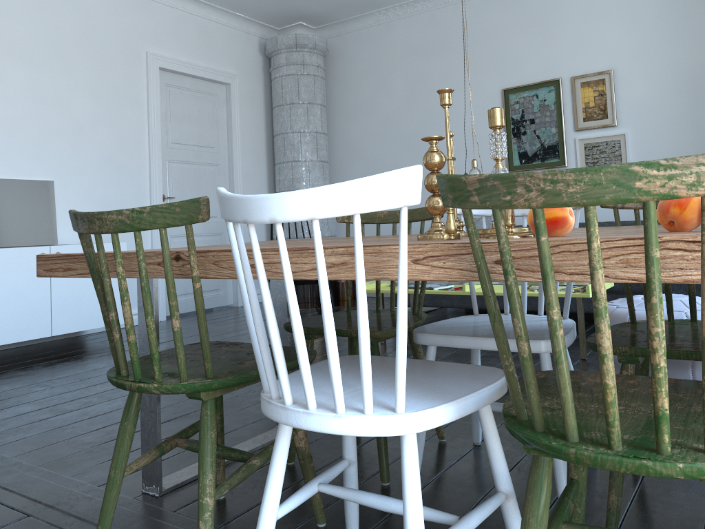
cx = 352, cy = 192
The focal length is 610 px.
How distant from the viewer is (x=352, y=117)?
6854 millimetres

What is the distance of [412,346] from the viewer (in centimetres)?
208

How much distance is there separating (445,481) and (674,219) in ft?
3.49

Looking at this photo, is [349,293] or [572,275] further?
[349,293]

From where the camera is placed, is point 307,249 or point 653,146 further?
point 653,146

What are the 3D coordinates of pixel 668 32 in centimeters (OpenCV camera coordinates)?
(264, -133, 507)

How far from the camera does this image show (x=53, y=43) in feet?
16.0

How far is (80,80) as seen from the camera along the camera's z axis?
198 inches

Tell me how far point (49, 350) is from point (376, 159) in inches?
146

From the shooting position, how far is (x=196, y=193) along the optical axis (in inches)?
238

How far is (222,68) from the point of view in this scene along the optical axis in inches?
252

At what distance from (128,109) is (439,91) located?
4366mm

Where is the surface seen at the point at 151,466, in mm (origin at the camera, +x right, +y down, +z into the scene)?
(-589, 805, 1779)

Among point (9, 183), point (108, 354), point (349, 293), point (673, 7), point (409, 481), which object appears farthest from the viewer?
point (673, 7)

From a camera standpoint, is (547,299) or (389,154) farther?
(389,154)

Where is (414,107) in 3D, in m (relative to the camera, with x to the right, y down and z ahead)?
(0.66, -0.90, 6.41)

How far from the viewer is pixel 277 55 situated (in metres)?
6.68

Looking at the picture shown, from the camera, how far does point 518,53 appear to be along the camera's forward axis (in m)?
5.79

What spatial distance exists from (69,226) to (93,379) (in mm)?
1930

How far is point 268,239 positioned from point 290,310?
5.85 m

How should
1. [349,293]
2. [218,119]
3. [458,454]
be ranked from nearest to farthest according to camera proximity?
[458,454], [349,293], [218,119]

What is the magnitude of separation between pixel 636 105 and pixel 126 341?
14.9 ft

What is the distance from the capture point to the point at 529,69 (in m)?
5.72
